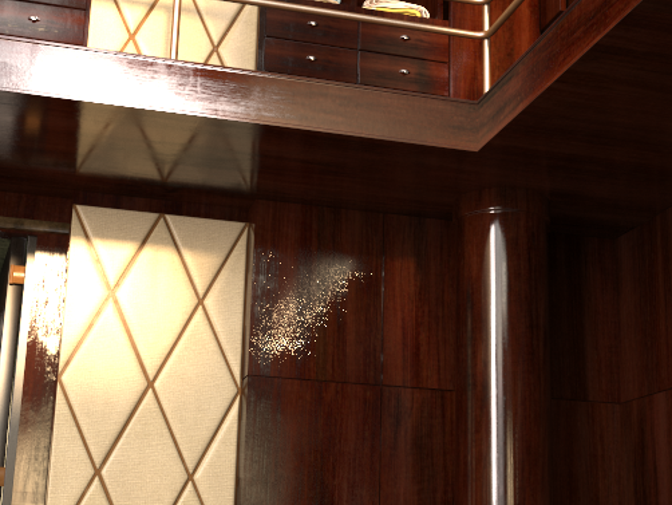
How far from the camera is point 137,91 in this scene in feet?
11.0

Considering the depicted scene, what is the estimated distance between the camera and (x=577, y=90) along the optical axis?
3.14m

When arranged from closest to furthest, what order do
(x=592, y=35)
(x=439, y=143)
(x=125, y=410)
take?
(x=592, y=35) → (x=439, y=143) → (x=125, y=410)

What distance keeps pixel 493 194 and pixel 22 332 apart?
64.2 inches

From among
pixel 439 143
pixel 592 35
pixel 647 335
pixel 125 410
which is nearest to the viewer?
pixel 592 35

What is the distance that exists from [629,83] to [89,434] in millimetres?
1979

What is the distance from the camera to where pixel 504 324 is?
3761 mm

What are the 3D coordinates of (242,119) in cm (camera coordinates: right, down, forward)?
(-27, -38, 340)

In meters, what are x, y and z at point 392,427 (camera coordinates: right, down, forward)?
(0.19, 0.59, 3.96)

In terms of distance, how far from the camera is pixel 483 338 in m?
3.77

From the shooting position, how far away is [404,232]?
13.6 ft

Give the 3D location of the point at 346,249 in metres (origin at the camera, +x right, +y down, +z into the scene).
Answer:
(0.03, -0.01, 4.09)

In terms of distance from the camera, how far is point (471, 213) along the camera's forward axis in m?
3.91

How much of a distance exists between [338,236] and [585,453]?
45.0 inches

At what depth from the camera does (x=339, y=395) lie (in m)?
3.94

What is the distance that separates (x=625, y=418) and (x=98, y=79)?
2.15m

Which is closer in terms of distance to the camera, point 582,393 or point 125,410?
point 125,410

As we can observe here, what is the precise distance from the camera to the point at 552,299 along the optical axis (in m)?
4.25

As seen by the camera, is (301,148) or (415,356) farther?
(415,356)

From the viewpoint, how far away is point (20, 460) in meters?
3.83

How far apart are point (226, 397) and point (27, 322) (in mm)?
719

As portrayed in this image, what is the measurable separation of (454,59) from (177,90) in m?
1.52
